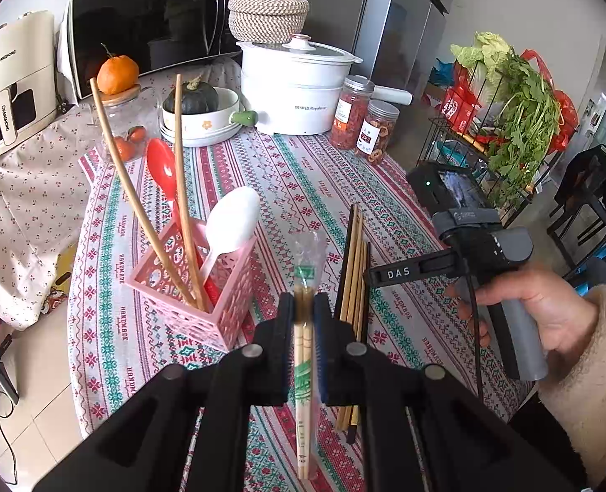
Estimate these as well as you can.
What distance is the point at <313, 57> from the camera at? (Unit: cm) Return JSON.
=> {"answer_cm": 33.7}
distance the point at <421, 93> and the point at <470, 59>
(Unit: cm) Return JSON.
=> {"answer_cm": 100.6}
Camera distance of the point at <308, 85>? (Unit: cm) Return JSON.
=> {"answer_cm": 38.4}
Let me check the distance from the point at <238, 69> to the point at <166, 340>. (Unit: cm) Return JSON.
=> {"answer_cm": 73.2}
How much further from the lens than the point at <166, 340> is the point at <238, 69>? (Unit: cm) Return JSON.
=> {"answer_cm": 39.1}
Give the depth of the point at <424, 121> relative to the camera. (Unit: cm) Return JSON.
=> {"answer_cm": 172.1}
Is the point at <421, 93> less than 200 cm away from where the picture was taken? Return JSON.
=> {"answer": true}
Distance of the point at <470, 59> from the lens? (Unit: cm) Return JSON.
=> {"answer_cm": 29.7}
